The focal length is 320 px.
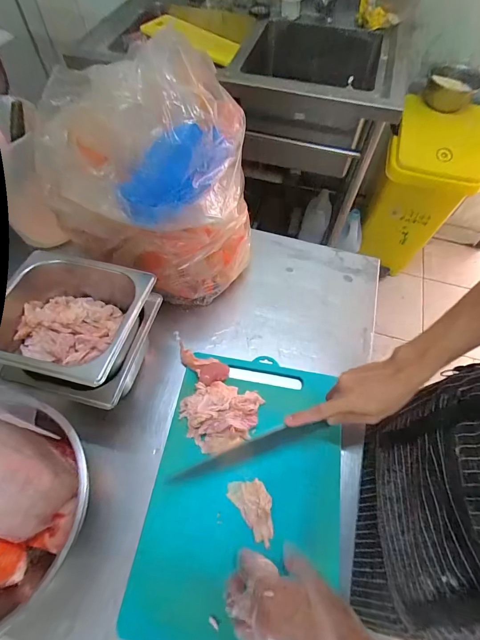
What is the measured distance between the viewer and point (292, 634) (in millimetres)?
299

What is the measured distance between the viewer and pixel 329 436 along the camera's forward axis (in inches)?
18.72

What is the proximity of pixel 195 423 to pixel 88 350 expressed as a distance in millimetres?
175

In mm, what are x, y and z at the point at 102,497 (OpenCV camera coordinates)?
(-190, 246, 449)

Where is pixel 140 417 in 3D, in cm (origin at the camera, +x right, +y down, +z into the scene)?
(-15.5, 15.2, 50.9)

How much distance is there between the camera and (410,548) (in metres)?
0.430

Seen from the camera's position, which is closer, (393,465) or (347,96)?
(393,465)

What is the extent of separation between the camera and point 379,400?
15.34 inches

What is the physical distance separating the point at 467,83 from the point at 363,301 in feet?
3.859

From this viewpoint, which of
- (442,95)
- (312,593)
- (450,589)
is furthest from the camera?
(442,95)

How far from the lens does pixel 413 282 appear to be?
1.675 meters

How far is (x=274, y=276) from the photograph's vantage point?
621 millimetres

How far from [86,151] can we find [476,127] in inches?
62.22

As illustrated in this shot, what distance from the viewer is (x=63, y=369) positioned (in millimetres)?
348

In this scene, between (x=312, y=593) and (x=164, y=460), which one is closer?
(x=312, y=593)

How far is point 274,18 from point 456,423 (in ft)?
4.696

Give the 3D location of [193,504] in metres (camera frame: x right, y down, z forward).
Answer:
(-0.062, 0.244, 0.429)

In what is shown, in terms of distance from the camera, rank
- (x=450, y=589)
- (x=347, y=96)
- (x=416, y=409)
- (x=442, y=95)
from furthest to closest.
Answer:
(x=442, y=95) > (x=347, y=96) > (x=416, y=409) > (x=450, y=589)

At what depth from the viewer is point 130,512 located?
45.4cm

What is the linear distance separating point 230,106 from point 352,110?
2.152 ft

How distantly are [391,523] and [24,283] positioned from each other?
2.049ft

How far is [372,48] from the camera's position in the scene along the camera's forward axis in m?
1.199
